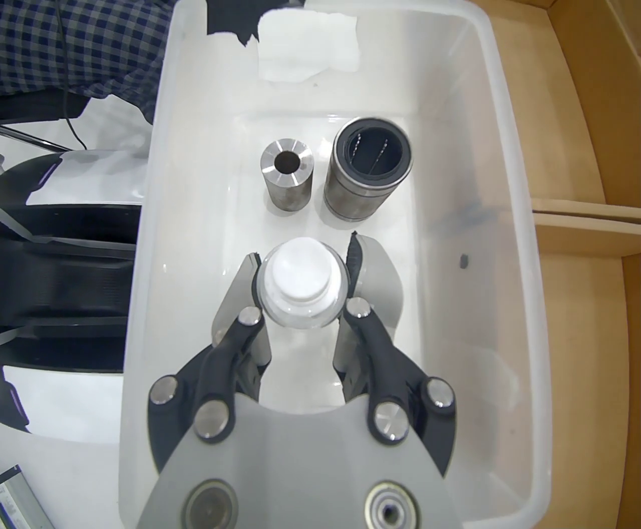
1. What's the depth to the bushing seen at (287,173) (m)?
0.180 metres
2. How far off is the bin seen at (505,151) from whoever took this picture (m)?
0.123 metres
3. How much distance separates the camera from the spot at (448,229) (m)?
0.174 metres
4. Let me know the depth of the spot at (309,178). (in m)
0.173 metres
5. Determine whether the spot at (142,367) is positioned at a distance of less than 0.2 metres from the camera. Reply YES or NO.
YES
